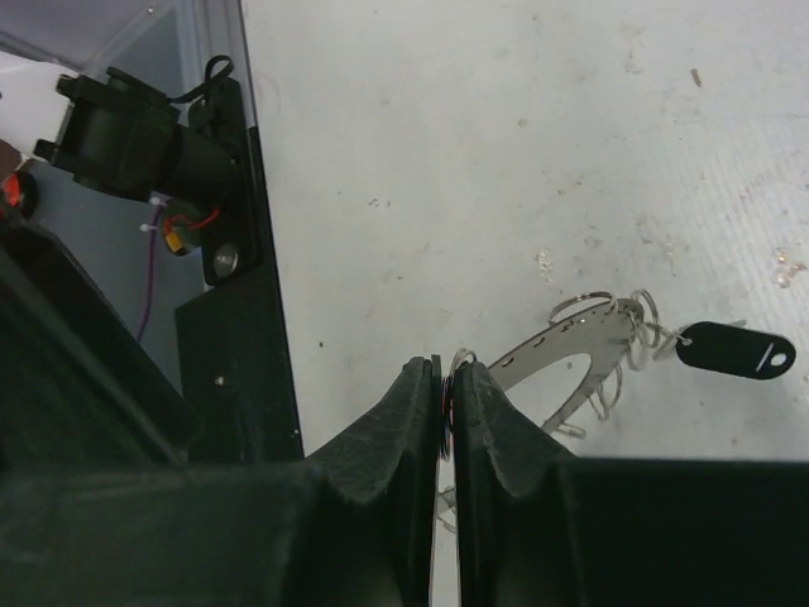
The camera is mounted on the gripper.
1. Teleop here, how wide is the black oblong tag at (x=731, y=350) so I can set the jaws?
About 25 mm, judging by the image.
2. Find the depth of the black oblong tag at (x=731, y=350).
The depth is 287 mm.
